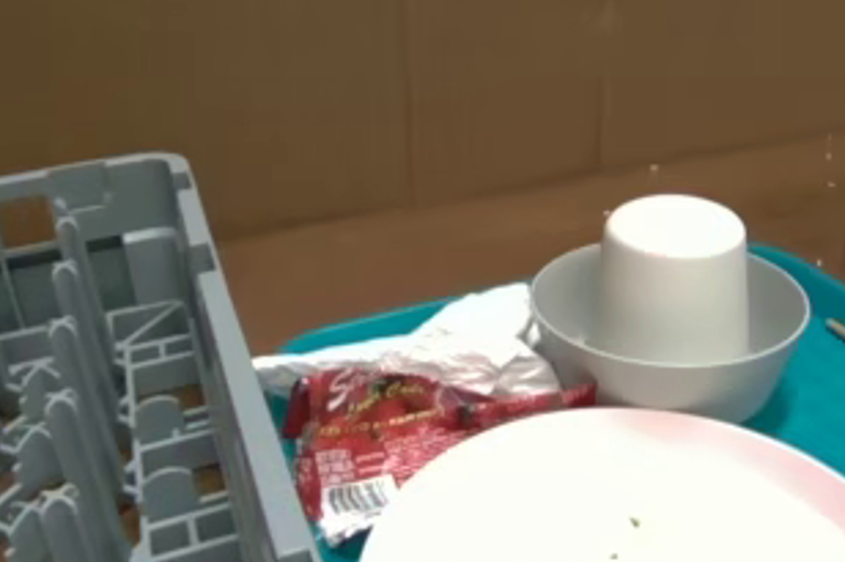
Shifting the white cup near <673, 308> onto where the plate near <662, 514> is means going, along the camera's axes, 0.014 m to the left, 0.076 m down and 0.032 m back.
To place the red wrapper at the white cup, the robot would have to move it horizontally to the right in the image.
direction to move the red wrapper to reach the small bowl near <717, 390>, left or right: right
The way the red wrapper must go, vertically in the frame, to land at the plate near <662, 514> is down.
